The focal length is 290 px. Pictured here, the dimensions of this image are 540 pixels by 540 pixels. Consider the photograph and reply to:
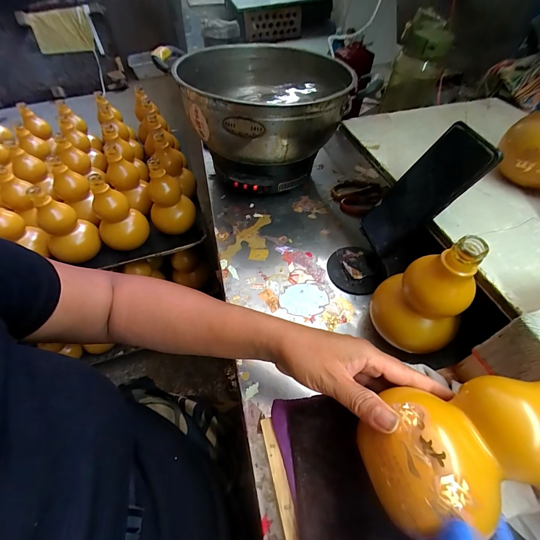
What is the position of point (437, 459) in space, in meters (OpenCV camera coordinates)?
(0.105, 0.119, 0.180)

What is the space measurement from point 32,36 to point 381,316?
282.9cm

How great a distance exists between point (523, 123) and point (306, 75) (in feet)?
1.380

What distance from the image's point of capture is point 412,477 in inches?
7.19

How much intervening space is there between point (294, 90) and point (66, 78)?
6.700ft

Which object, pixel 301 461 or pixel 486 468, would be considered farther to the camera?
pixel 301 461

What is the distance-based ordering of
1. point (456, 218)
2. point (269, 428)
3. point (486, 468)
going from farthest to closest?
point (456, 218) → point (269, 428) → point (486, 468)

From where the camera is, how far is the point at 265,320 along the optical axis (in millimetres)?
278

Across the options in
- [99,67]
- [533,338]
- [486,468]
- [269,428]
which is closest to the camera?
[486,468]

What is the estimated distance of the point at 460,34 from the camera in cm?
84.9

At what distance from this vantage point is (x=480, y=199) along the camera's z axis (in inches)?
14.19

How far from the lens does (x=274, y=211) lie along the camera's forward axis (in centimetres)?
56.0

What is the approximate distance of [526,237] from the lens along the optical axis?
32.5cm

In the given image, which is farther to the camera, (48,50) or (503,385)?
(48,50)

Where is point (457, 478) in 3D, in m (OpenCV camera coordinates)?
(0.115, 0.128, 0.176)

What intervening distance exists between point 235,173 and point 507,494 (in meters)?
0.555

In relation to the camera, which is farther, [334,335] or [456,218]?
[456,218]

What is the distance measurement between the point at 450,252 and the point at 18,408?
349 millimetres

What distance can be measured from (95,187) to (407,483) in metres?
0.628

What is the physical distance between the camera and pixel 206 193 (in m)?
1.357

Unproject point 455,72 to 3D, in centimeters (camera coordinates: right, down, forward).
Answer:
(56.4, -60.2, 87.5)

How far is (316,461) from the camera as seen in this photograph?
0.854 ft

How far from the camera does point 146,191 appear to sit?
619 millimetres
